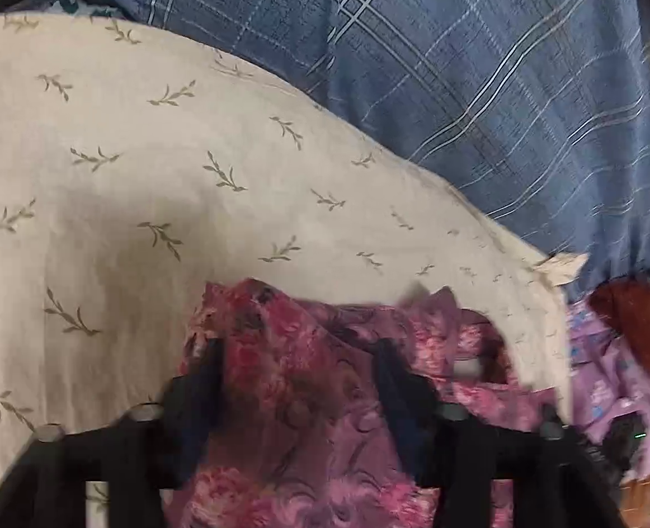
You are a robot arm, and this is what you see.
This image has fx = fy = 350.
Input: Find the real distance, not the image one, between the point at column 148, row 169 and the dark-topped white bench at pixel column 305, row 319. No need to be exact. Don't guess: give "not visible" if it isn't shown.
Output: not visible
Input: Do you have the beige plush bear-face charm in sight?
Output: no
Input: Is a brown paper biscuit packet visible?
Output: no
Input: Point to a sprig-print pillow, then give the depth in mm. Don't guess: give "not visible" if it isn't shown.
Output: column 92, row 182, 123 mm
